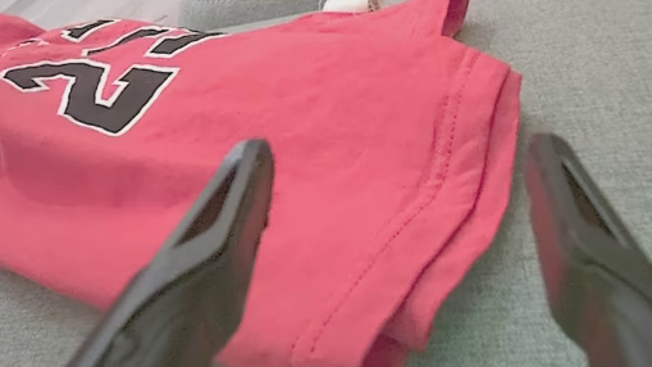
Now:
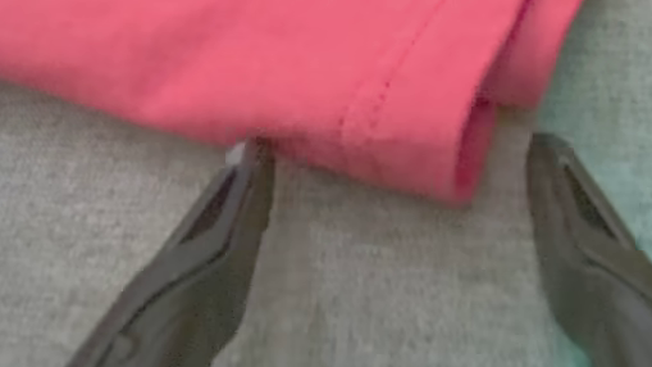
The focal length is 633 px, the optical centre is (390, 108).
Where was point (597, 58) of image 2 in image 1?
[475, 314]
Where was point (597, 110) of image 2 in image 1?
[474, 355]
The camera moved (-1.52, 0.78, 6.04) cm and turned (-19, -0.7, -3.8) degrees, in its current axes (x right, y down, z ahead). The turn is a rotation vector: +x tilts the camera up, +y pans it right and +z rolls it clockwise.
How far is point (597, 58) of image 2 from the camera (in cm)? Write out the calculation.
Match in image 1: (475, 314)
Lens distortion: small
Without the rotation = (475, 314) rotated by (19, 0.7, 3.8) degrees = (472, 103)
Parallax in x = 472 − 597 = -125 px
Pixels from centre = 472 − 390 = 82 px
Depth = (focal length × move right − pixels from centre × move ahead) ÷ parallax = (633 × (-1.52) − 82 × 6.04) ÷ (-125) = (-962.16 − 495.28) ÷ (-125) = -1457.44 ÷ (-125) = 11.7 cm
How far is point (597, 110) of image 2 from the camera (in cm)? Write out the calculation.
Match in image 1: (474, 355)
Lens distortion: small
Without the rotation = (474, 355) rotated by (19, 0.7, 3.8) degrees = (467, 139)
Parallax in x = 467 − 597 = -130 px
Pixels from centre = 467 − 390 = 77 px
Depth = (focal length × move right − pixels from centre × move ahead) ÷ parallax = (633 × (-1.52) − 77 × 6.04) ÷ (-130) = (-962.16 − 465.08) ÷ (-130) = -1427.24 ÷ (-130) = 11.0 cm
